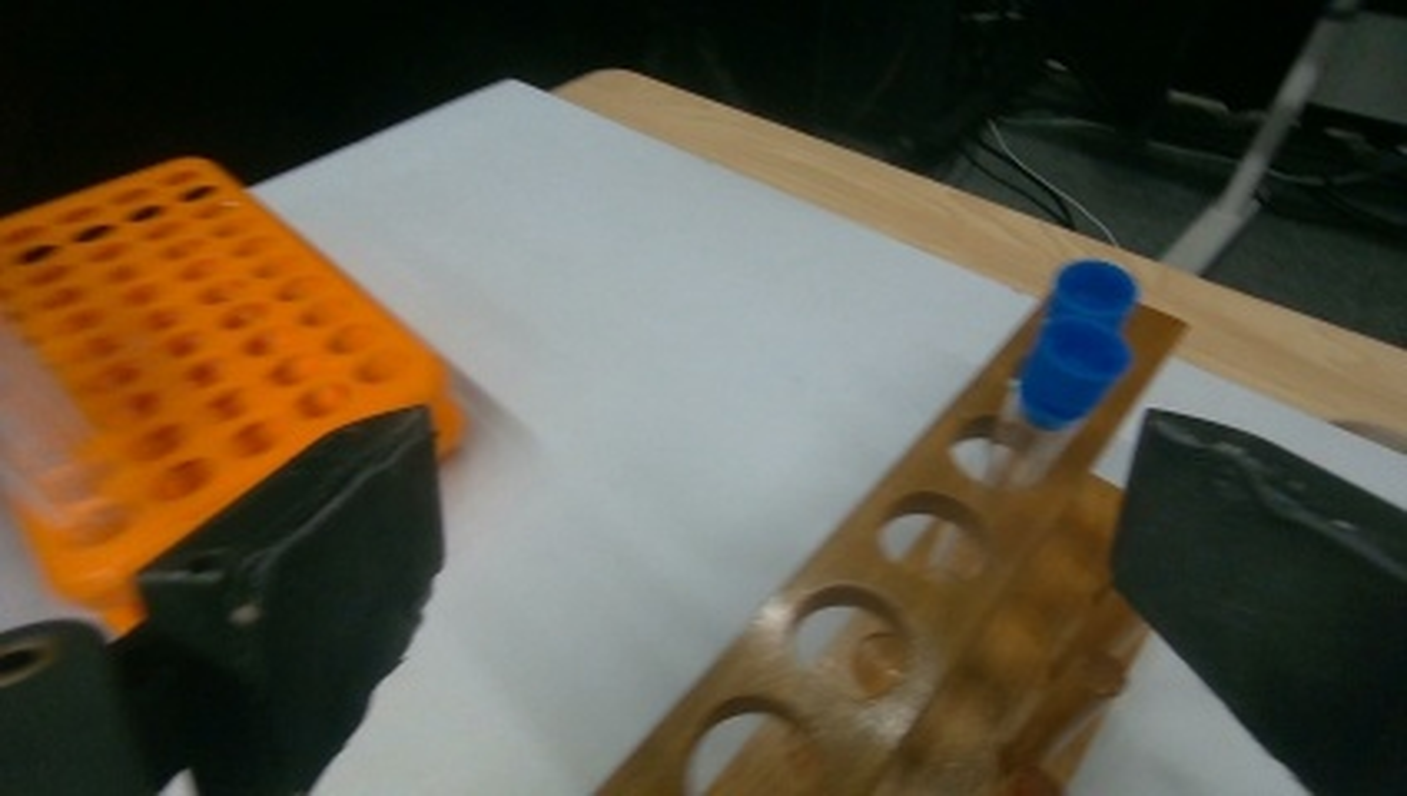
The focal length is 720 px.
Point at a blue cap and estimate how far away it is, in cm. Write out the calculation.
Pixel: (1076, 363)
Opposite edges: (1045, 426), (1097, 323)
Span in pixels = sqrt((1097 - 1045)^2 + (426 - 323)^2) = 115 px
True span: about 2.2 cm
Distance from the camera = focal length * true span / span in pixels = 720 * 2.2 / 115 = 13.8 cm
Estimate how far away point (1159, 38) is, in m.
1.350
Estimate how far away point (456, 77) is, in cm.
113.2
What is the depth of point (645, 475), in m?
0.274
